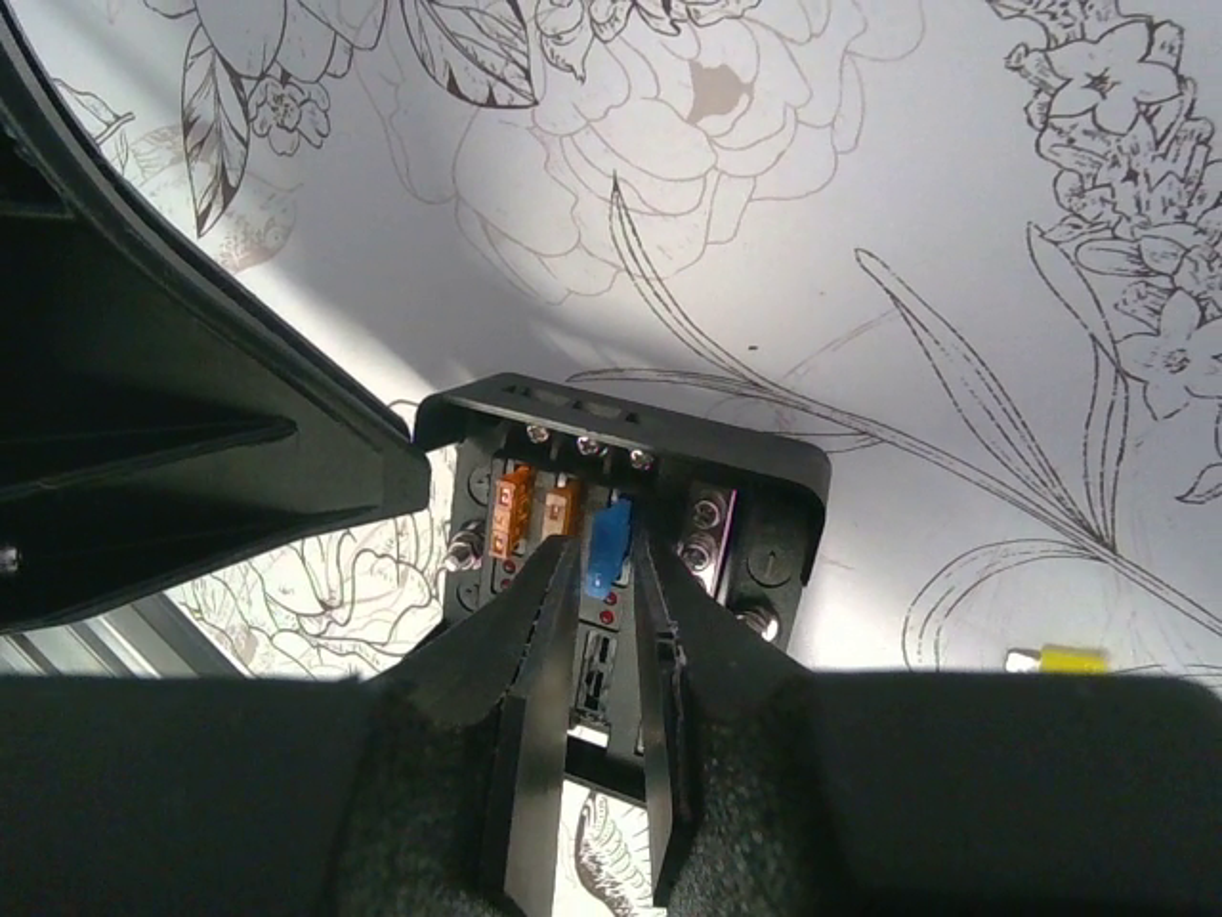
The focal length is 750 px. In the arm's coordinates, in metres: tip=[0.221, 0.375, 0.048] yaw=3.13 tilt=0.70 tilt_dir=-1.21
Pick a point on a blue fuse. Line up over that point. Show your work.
Blue fuse: at (613, 524)
Spot straight below the gripper: (608, 533)
Gap right in the image ~ 0.002 m
Gap up in the image ~ 0.002 m
Image right, in the arm's axes = (cos(yaw), sin(yaw)) = (cos(3.13), sin(3.13)) = (-1.000, 0.012)
Image up, in the arm's axes = (-sin(yaw), cos(yaw)) = (-0.012, -1.000)
Move = gap right * image right + gap up * image up = 0.002 * (-1.000, 0.012) + 0.002 * (-0.012, -1.000) = (-0.002, -0.002) m
Goal = tip + move = (0.221, 0.375) + (-0.002, -0.002) = (0.219, 0.373) m
Distance to move = sqrt((-0.002)**2 + (-0.002)**2) = 0.003 m
Lined up before moving (within 0.02 m)? 0.003 < 0.02, so yes
